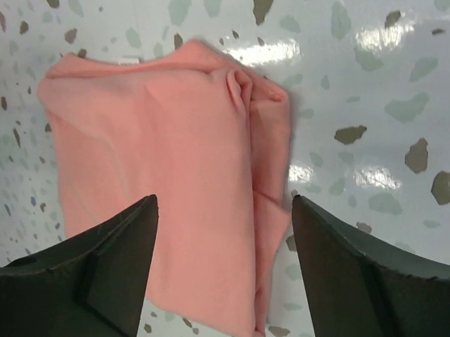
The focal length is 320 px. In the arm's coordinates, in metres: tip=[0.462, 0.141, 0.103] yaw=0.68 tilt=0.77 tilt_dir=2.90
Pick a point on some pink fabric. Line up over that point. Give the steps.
Pink fabric: at (187, 128)
Going straight down, the gripper lands at: (290, 158)
Gap right in the image ≈ -0.067 m
Gap up in the image ≈ 0.021 m
Image right, in the arm's axes = (cos(yaw), sin(yaw)) = (cos(0.68), sin(0.68)) = (0.778, 0.629)
Image up, in the arm's axes = (-sin(yaw), cos(yaw)) = (-0.629, 0.778)
Move = gap right × image right + gap up × image up = -0.067 × (0.778, 0.629) + 0.021 × (-0.629, 0.778) = (-0.065, -0.026) m
Target = tip + move = (0.462, 0.141) + (-0.065, -0.026) = (0.397, 0.115) m
Length of the move = √((-0.065)² + (-0.026)²) = 0.070 m
Lined up already (within 0.02 m)? 0.070 ≥ 0.02, so no
